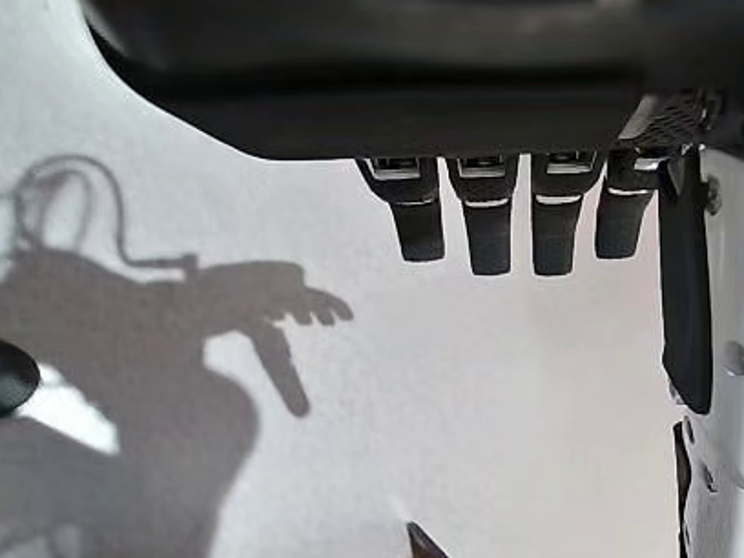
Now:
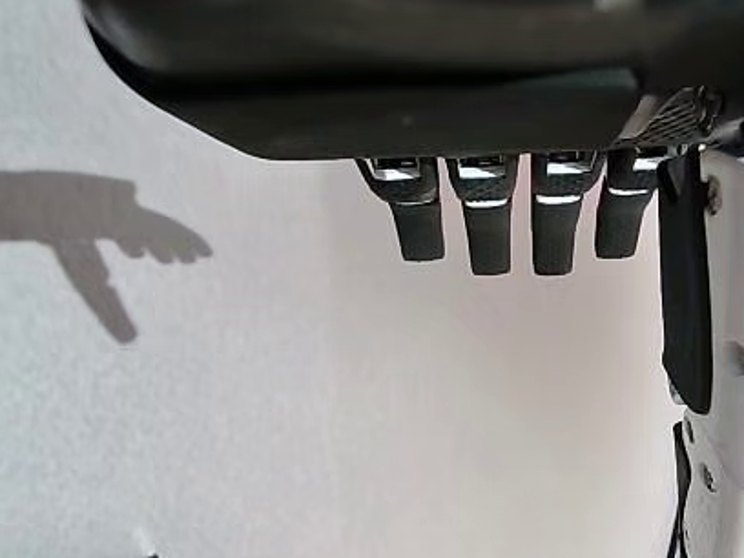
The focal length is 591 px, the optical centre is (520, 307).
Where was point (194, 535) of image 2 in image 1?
[439, 504]
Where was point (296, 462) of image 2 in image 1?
[513, 432]
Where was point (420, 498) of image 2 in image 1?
[633, 464]
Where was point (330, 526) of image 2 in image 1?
[555, 493]
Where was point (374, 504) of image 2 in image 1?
[591, 471]
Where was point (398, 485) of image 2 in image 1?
[610, 452]
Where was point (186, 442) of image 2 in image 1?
[418, 418]
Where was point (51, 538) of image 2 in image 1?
[328, 509]
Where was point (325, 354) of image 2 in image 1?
[520, 328]
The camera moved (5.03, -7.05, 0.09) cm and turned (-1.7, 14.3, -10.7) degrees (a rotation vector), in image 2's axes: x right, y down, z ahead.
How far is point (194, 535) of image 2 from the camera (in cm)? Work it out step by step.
In image 1: (439, 504)
Lens distortion: small
Without the rotation = (439, 504) rotated by (1.7, -14.3, 10.7) degrees = (245, 465)
Disparity in y = 465 - 535 = -70 px
Pixels from centre = 465 - 307 = 158 px
Depth = (focal length * move down - pixels from centre * move ahead) / disparity = (591 * (-7.05) - 158 * 0.09) / (-70) = (-4166.55 - 14.22) / (-70) = -4180.77 / (-70) = 59.7 cm
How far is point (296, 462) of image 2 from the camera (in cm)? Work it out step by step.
In image 1: (513, 432)
Lens distortion: small
Without the rotation = (513, 432) rotated by (1.7, -14.3, 10.7) degrees = (341, 401)
Disparity in y = 401 - 462 = -61 px
Pixels from centre = 401 - 307 = 94 px
Depth = (focal length * move down - pixels from centre * move ahead) / disparity = (591 * (-7.05) - 94 * 0.09) / (-61) = (-4166.55 - 8.46) / (-61) = -4175.01 / (-61) = 68.4 cm
